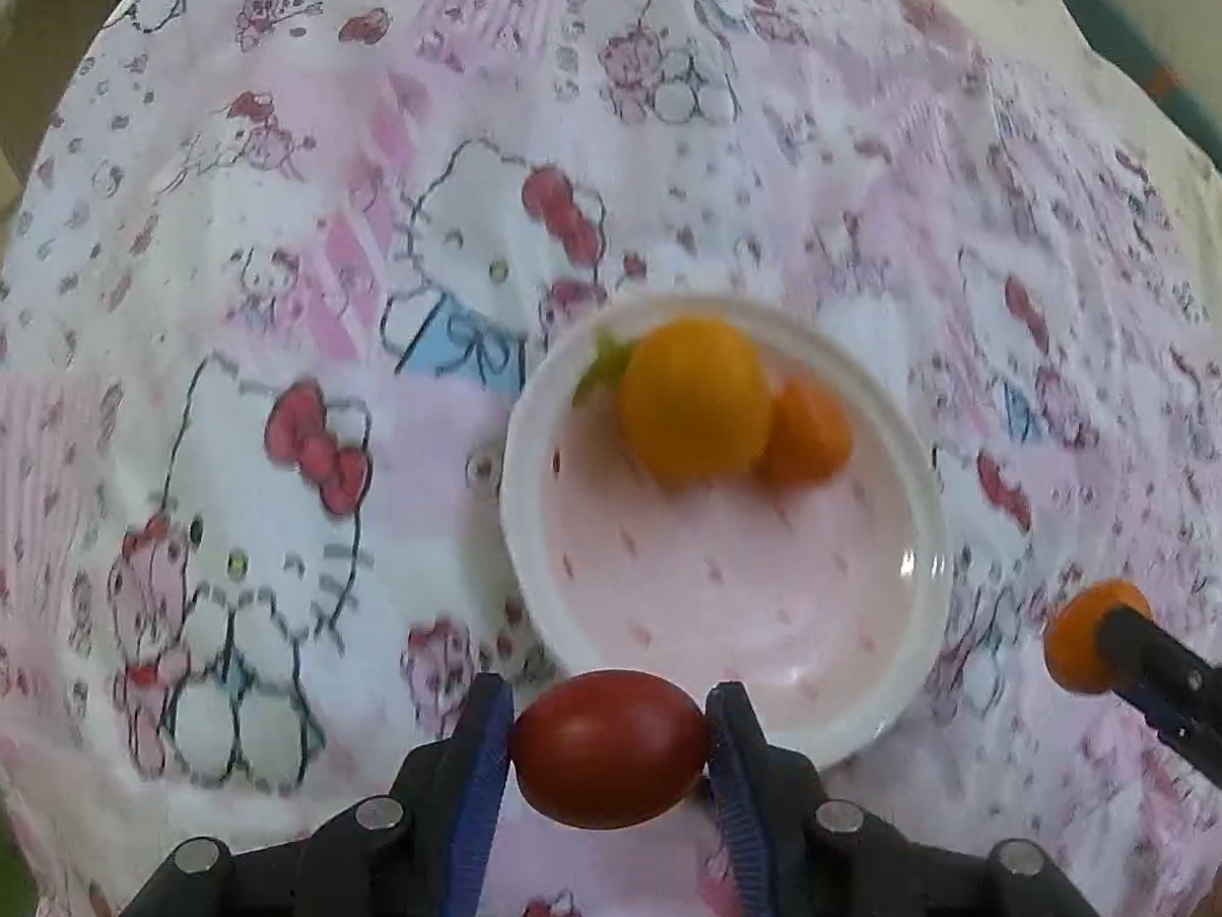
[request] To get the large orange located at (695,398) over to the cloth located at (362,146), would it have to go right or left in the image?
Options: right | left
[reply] left
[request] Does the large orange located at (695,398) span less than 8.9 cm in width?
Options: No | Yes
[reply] Yes
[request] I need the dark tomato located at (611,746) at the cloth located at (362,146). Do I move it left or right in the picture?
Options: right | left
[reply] left
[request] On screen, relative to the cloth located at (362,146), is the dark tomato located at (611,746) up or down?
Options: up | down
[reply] down
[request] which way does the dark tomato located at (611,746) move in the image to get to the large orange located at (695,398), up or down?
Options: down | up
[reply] up
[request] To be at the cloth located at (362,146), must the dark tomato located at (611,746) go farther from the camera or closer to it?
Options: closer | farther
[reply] farther
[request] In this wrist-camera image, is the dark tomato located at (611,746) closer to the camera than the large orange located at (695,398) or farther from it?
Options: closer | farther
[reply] closer
